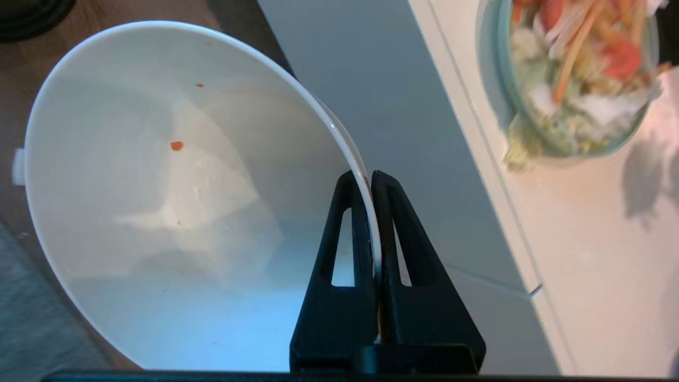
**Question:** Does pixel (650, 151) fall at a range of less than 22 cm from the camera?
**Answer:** No

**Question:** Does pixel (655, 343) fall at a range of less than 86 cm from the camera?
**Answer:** Yes

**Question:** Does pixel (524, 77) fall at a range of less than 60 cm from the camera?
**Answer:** Yes

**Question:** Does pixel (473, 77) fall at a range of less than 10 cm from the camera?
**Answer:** No

